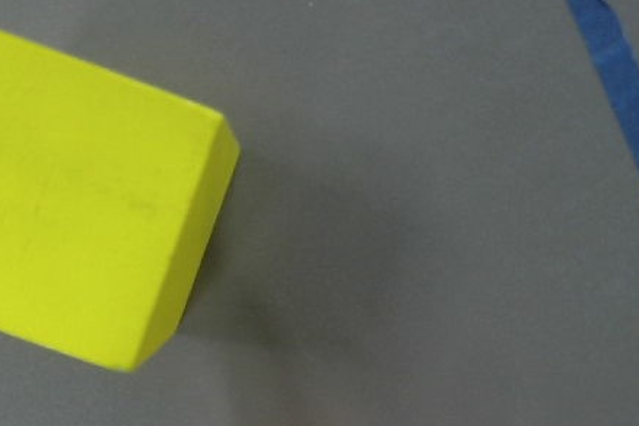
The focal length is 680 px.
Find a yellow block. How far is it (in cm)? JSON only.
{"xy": [56, 196], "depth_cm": 12.0}
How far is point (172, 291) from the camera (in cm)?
13.5
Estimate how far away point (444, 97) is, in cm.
16.7
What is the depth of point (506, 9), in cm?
16.6
